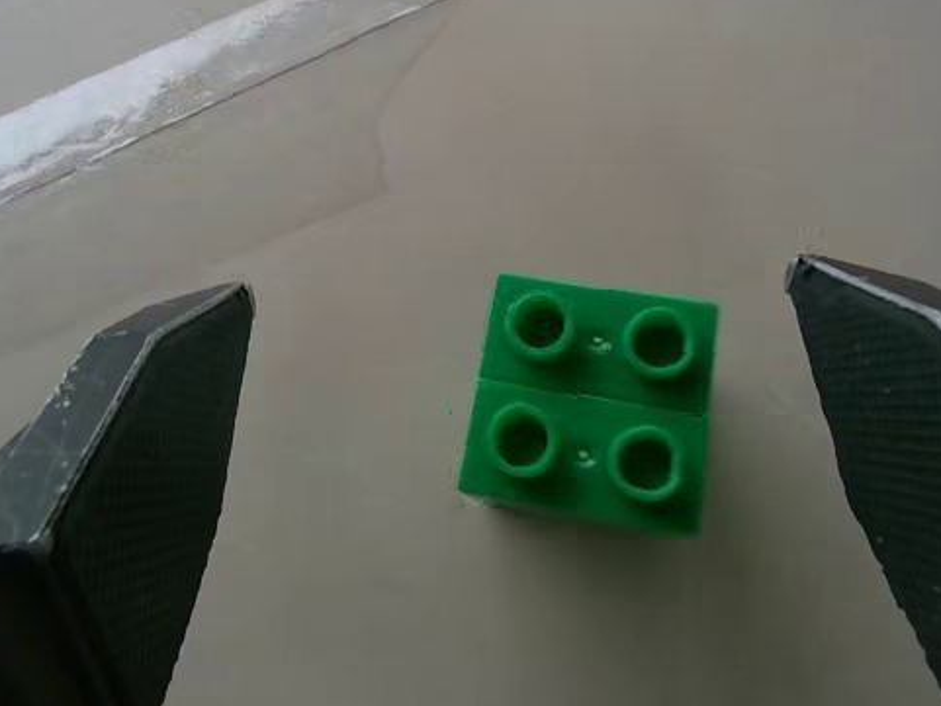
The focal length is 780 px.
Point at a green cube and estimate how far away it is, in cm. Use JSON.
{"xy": [589, 423], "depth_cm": 10.1}
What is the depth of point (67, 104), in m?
0.168
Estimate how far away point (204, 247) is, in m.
0.151
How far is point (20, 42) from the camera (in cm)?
17.7
